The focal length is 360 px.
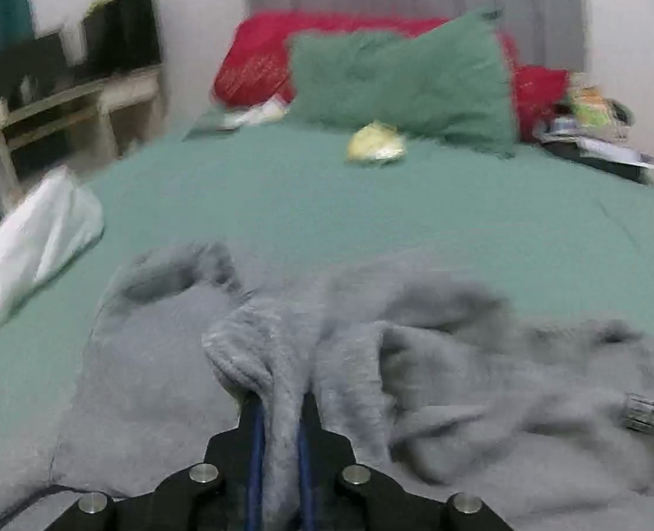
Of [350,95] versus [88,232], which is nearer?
[88,232]

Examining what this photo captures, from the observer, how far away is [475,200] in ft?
1.674

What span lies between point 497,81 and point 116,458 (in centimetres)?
91.5

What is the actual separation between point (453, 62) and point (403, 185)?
1.399 feet

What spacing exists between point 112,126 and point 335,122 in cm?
125.3

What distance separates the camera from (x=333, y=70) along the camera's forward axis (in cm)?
88.9

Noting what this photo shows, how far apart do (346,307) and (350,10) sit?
4.954 feet

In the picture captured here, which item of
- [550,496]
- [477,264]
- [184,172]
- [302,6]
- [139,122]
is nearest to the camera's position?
[550,496]

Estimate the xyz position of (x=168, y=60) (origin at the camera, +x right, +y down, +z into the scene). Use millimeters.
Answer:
(-753, -1084, 1503)

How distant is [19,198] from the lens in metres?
1.020

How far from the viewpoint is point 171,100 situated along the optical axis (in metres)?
1.636

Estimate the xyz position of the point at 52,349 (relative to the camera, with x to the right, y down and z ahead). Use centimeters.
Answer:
(-27.2, 7.6, 27.5)

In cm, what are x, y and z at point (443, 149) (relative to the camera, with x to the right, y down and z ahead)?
(25.8, -25.8, 73.5)

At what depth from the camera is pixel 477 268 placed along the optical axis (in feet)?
1.193

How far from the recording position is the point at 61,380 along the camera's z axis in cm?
24.3

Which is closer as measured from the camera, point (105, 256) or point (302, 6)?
point (105, 256)

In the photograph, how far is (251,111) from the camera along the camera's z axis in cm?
105.0

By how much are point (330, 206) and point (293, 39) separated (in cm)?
82.7

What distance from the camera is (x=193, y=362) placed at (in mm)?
215

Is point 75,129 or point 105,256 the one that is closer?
point 105,256

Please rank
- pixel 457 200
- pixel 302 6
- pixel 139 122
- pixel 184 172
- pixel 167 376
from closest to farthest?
pixel 167 376
pixel 457 200
pixel 184 172
pixel 302 6
pixel 139 122

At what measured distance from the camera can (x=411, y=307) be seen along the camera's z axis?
0.206 meters

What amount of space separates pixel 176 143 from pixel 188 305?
2.756 ft
